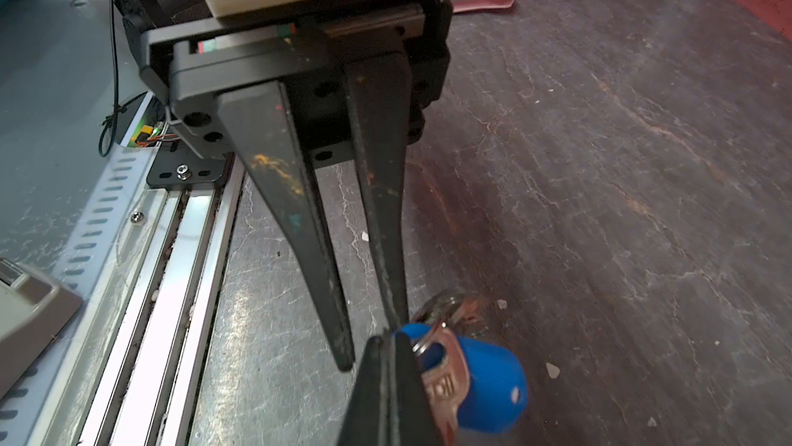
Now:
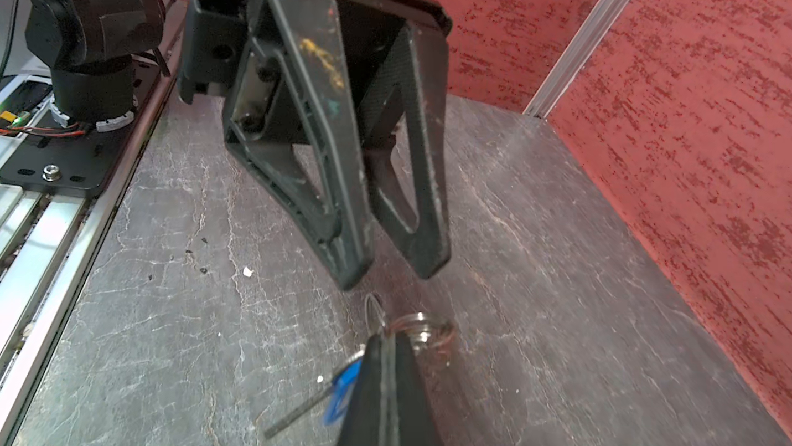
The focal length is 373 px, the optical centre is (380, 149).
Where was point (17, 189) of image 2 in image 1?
[163, 191]
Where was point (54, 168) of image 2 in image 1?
[184, 167]
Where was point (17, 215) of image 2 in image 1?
[167, 214]
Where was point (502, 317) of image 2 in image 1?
[681, 251]
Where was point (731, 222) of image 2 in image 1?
out of view
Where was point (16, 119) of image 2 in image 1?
[153, 131]
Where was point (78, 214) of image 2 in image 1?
[212, 204]
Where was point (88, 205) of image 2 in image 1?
[218, 194]
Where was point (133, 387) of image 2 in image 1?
[280, 357]
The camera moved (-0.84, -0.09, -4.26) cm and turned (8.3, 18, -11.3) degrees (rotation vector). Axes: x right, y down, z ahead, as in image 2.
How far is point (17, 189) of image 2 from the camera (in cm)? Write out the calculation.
Same point in image 1: (163, 191)
Lens distortion: small
Without the rotation = (163, 191) rotated by (-8.3, -18, 11.3) degrees = (-57, 196)
Parallax in x = -57 - 17 = -74 px
Pixels from centre = -57 - 380 = -437 px
Depth = (focal length × move right - pixels from centre × move ahead) / parallax = (373 × (-0.84) - (-437) × (-4.26)) / (-74) = (-313.32 - 1861.62) / (-74) = -2174.94 / (-74) = 29.4 cm
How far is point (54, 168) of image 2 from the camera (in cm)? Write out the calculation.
Same point in image 1: (184, 167)
Lens distortion: small
Without the rotation = (184, 167) rotated by (-8.3, -18, 11.3) degrees = (-12, 170)
Parallax in x = -12 - 54 = -66 px
Pixels from centre = -12 - 380 = -392 px
Depth = (focal length × move right - pixels from centre × move ahead) / parallax = (373 × (-0.84) - (-392) × (-4.26)) / (-66) = (-313.32 - 1669.92) / (-66) = -1983.24 / (-66) = 30.0 cm
